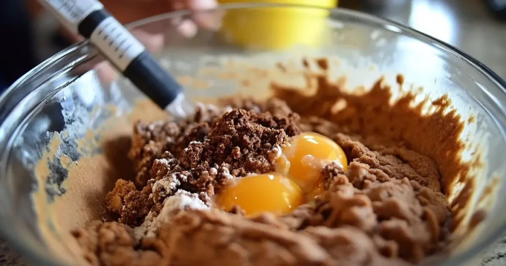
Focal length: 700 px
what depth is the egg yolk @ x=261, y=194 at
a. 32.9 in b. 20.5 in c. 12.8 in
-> c
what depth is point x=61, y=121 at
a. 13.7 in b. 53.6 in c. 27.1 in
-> a
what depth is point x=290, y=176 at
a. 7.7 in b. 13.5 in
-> b
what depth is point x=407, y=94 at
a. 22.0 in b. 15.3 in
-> b
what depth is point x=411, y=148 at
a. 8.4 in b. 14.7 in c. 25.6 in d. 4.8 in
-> b
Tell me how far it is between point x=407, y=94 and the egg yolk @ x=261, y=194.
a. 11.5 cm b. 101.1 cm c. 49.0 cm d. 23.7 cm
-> a
